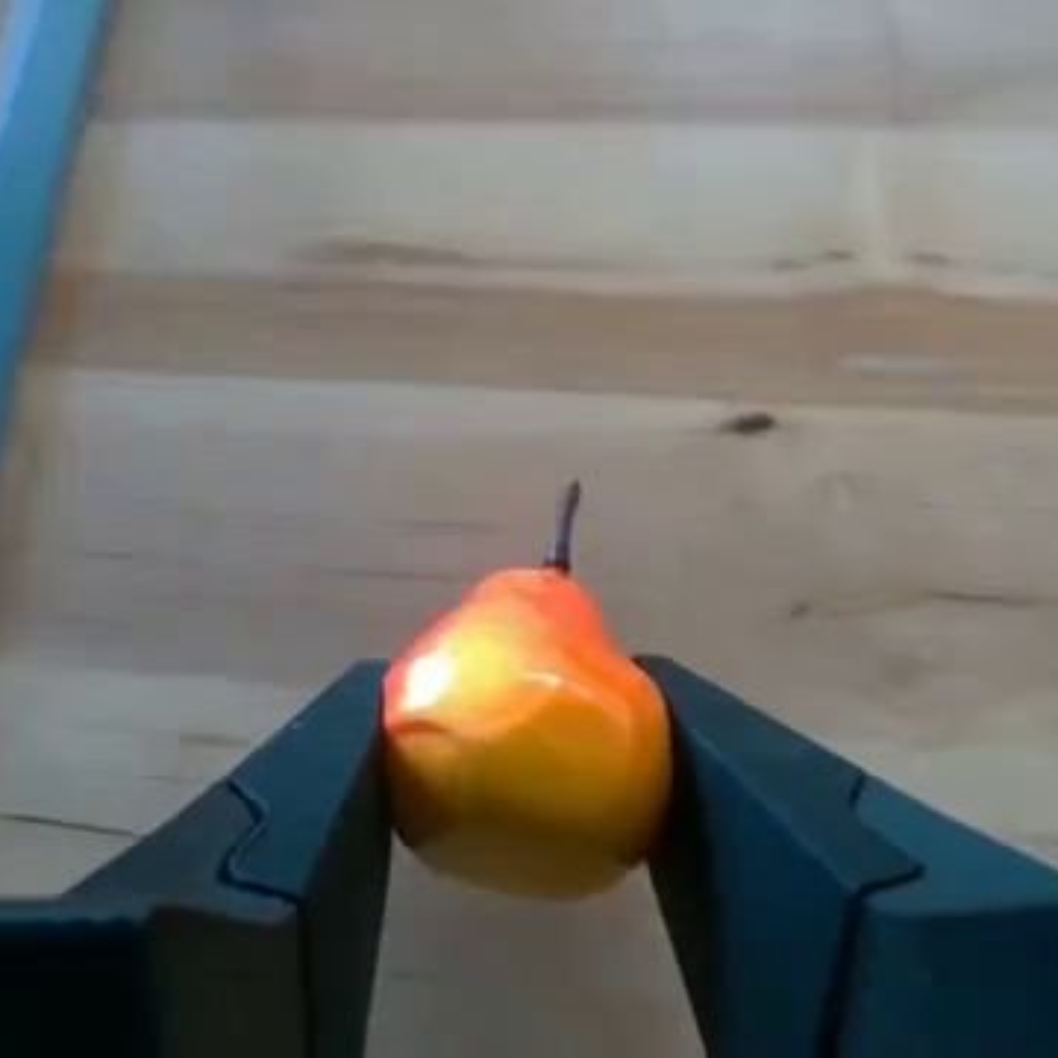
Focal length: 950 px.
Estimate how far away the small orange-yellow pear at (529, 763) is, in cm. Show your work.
True span ≈ 2.9 cm
Endpoints: (464, 598), (581, 893)
Apparent span = √((581 − 464)² + (893 − 598)²) = 317 px
Depth = focal length × true span ÷ apparent span = 950 × 2.9 ÷ 317 = 8.7 cm
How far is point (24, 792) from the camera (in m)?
0.120
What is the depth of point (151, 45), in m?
0.154
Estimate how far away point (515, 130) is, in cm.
14.1
